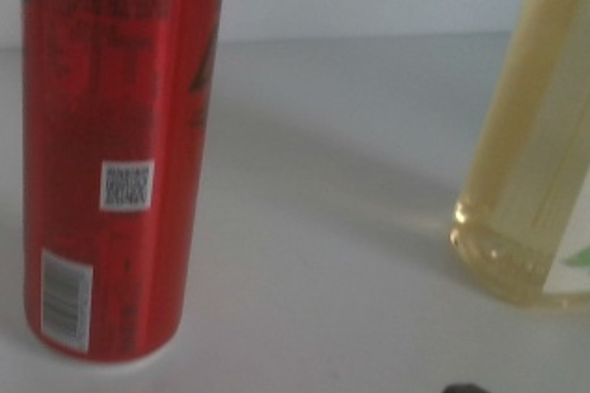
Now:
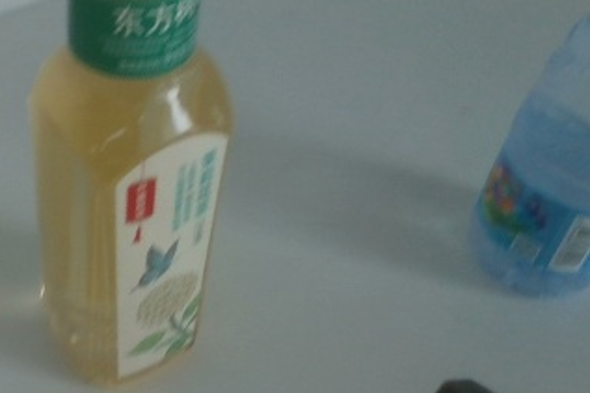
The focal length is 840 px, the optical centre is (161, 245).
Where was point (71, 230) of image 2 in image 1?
[564, 83]
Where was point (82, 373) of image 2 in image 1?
[496, 285]
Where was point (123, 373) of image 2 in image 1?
[547, 289]
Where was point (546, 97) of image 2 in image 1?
out of view
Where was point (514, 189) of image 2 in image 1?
out of view
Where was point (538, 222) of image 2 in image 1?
out of view
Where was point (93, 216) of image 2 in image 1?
out of view
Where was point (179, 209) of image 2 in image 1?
out of view
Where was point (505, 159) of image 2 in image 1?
out of view
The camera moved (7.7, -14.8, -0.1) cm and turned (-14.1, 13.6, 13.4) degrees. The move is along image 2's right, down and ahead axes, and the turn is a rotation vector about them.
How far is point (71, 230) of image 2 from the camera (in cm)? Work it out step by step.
In image 1: (564, 83)
Lens distortion: small
Without the rotation = (564, 83) rotated by (14.1, -13.6, -13.4) degrees = (294, -194)
Disparity in y = -194 − 230 = -424 px
Pixels from centre = -194 − 245 = -439 px
Depth = (focal length × move down − pixels from centre × move ahead) ÷ disparity = (840 × (-14.8) − (-439) × (-0.1)) ÷ (-424) = (-12432 − 43.9) ÷ (-424) = -12475.9 ÷ (-424) = 29.4 cm
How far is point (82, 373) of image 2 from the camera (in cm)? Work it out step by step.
In image 1: (496, 285)
Lens distortion: small
Without the rotation = (496, 285) rotated by (14.1, -13.6, -13.4) degrees = (264, 27)
Disparity in y = 27 − 373 = -346 px
Pixels from centre = 27 − 245 = -218 px
Depth = (focal length × move down − pixels from centre × move ahead) ÷ disparity = (840 × (-14.8) − (-218) × (-0.1)) ÷ (-346) = (-12432 − 21.8) ÷ (-346) = -12453.8 ÷ (-346) = 36.0 cm
